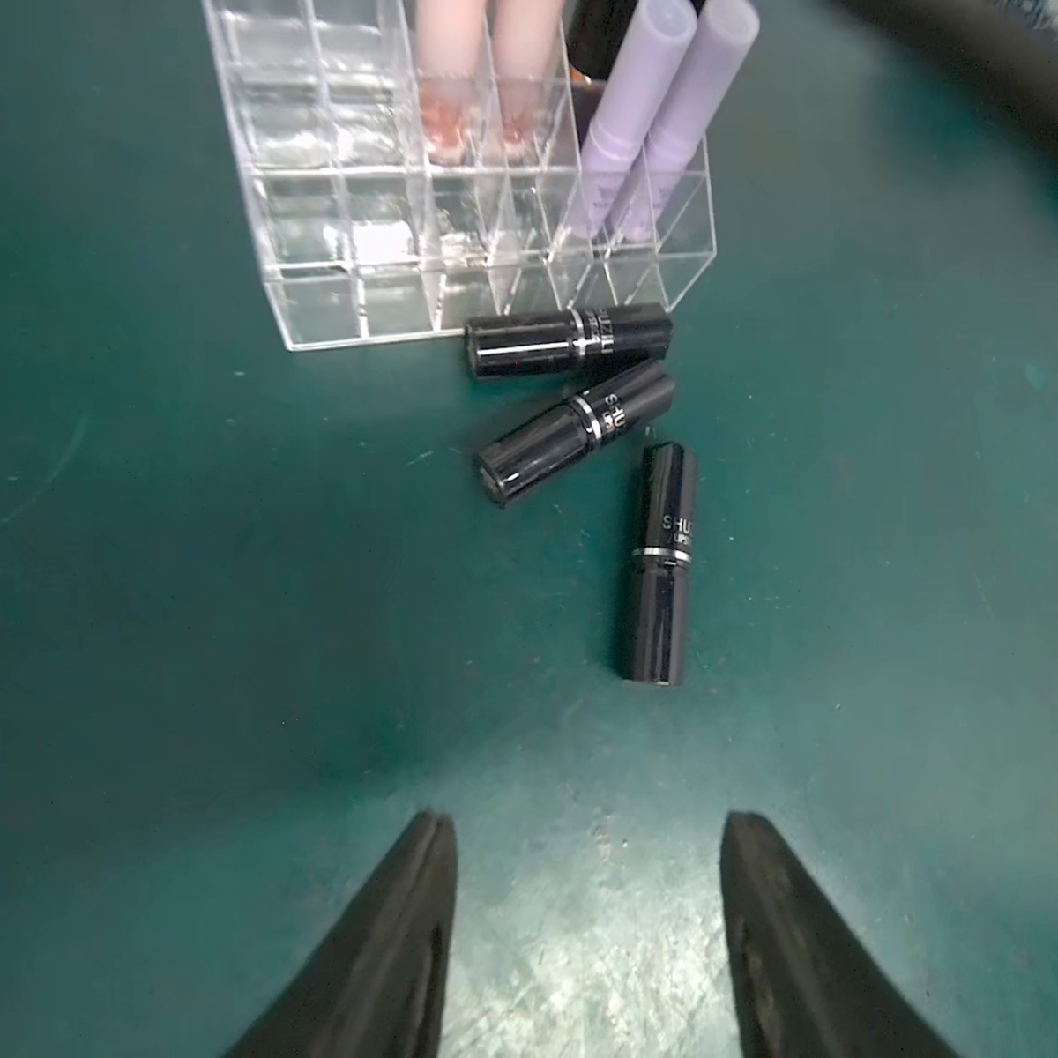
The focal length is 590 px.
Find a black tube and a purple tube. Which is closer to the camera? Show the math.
Black tube: pixel (585, 420), depth: about 20.0 cm
Purple tube: pixel (627, 104), depth: about 16.9 cm
Depths: 16.9 < 20.0
Closer to the camera: purple tube
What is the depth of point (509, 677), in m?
0.187
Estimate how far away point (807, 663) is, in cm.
22.0
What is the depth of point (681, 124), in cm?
18.0
